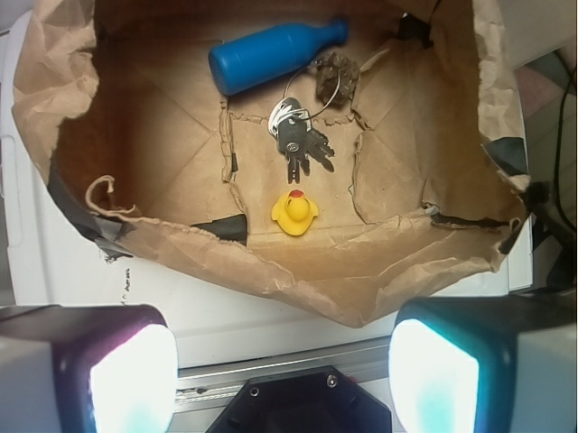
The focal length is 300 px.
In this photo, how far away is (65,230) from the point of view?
0.695 ft

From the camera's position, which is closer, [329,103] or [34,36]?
[34,36]

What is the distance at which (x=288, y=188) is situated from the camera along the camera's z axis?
236 millimetres

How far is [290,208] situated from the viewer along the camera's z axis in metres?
0.214

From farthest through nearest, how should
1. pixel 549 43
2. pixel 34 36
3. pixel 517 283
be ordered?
pixel 517 283, pixel 549 43, pixel 34 36

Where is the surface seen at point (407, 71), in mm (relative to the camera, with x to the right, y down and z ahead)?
(109, -123, 237)

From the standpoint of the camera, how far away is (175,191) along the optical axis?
0.723 feet

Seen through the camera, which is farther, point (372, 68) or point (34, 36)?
point (372, 68)

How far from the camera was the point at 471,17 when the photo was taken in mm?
140

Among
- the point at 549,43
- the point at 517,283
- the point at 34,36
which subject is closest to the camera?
the point at 34,36

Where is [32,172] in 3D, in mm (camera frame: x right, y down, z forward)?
(-177, -35, 206)

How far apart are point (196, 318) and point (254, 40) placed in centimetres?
20.5

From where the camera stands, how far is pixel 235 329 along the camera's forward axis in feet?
0.758

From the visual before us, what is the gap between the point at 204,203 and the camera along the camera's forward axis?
0.224 meters

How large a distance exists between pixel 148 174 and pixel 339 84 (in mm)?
150

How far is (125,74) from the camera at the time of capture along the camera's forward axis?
21.2 cm

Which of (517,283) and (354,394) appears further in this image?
(517,283)

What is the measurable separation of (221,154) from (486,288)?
0.857 feet

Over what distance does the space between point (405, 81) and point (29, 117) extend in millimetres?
254

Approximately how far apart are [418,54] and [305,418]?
295 millimetres

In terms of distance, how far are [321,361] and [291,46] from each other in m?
0.239

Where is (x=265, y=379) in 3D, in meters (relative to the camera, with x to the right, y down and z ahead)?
(-0.007, 0.122, 0.226)

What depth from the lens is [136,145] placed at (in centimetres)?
21.6
